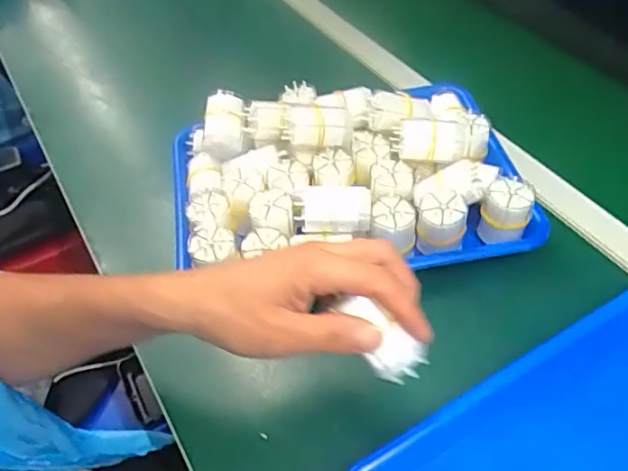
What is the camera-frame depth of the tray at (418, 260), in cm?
54.6
